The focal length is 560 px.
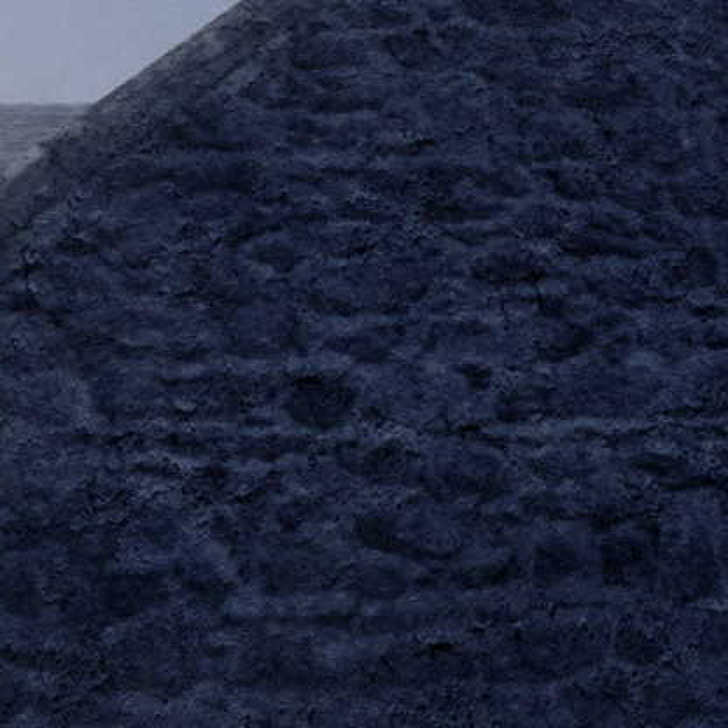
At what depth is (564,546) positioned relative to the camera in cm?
207

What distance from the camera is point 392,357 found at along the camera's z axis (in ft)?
6.88

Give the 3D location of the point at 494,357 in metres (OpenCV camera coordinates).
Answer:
(0.50, -0.03, 2.12)

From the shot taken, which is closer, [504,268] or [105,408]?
[105,408]

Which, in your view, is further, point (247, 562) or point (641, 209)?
point (641, 209)

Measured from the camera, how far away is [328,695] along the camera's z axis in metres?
1.97

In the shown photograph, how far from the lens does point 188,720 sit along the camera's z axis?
1936mm

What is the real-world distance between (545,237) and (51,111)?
9956 millimetres

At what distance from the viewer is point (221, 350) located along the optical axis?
2.06 metres

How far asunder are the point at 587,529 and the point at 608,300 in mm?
868

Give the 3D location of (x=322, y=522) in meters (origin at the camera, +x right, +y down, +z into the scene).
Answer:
(-0.14, 0.54, 2.02)

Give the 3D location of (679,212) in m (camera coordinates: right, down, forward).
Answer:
(1.32, -0.64, 2.24)

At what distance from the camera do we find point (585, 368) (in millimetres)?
2139

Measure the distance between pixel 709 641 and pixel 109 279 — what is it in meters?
2.52

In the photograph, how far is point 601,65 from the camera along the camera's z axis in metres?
2.30

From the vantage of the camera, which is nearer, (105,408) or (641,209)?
(105,408)

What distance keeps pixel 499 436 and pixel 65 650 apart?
1603 millimetres

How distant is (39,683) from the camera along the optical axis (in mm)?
1918

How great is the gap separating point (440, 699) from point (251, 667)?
0.64 m

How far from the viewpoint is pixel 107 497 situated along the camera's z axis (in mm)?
1987

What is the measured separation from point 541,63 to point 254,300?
5.23ft
